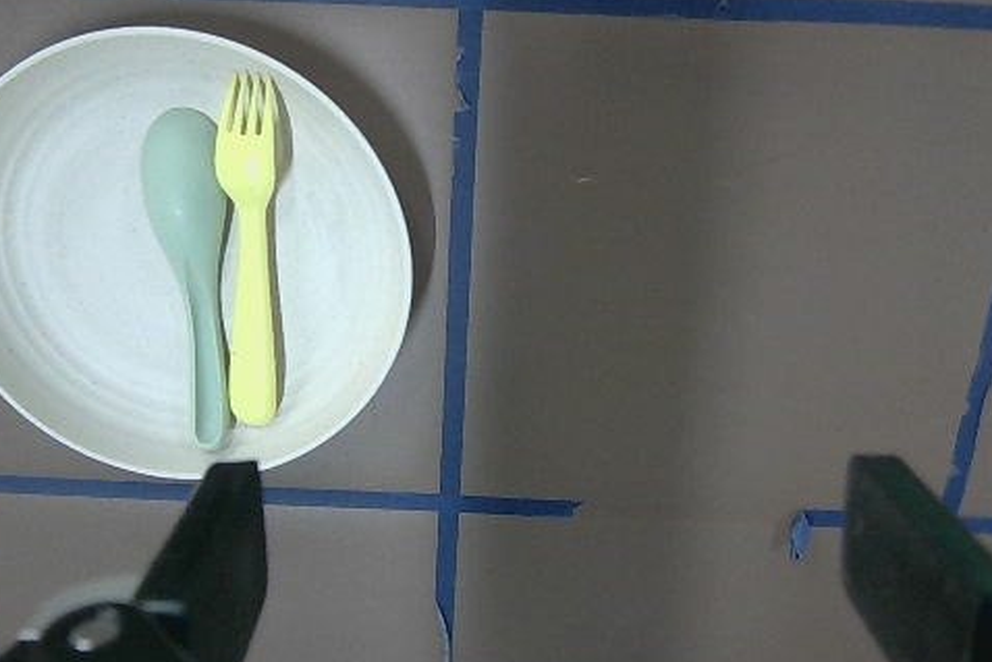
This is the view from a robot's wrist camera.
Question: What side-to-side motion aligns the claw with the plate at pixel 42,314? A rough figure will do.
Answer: 21 centimeters left.

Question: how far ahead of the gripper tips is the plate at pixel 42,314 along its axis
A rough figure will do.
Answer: 26 centimeters.

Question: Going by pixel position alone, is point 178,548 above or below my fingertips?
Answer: Below.

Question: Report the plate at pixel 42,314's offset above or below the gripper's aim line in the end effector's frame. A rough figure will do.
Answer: 5 centimeters down.

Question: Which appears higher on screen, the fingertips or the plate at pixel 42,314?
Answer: The plate at pixel 42,314.

